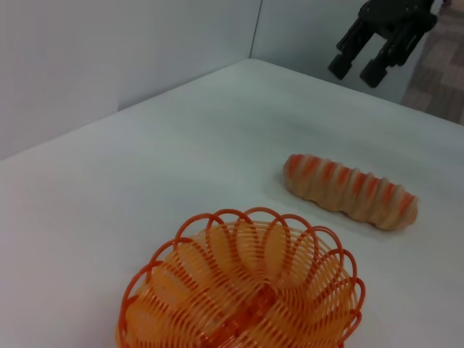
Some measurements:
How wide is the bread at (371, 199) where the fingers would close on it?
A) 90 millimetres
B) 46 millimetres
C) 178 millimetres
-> B
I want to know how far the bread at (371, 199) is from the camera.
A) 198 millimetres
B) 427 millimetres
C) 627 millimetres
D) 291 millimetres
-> B
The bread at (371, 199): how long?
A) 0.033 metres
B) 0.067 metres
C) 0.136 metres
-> C
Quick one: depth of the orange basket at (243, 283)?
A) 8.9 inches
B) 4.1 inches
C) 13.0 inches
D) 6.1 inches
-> C
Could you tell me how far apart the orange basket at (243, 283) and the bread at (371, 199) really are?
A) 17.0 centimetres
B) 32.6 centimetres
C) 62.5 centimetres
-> A
